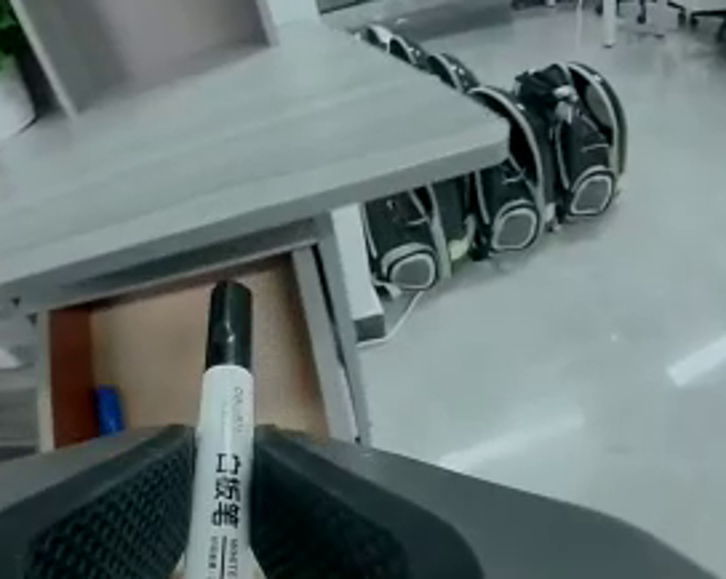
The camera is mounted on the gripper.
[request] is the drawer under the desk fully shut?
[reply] no, it's open
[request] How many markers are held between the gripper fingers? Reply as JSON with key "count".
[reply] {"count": 1}
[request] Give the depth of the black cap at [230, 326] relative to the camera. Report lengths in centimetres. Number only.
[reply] 12.2
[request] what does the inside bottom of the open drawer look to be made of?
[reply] wood or wood-look board
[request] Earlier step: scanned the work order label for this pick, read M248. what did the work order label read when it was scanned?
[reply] The work order label read M248.
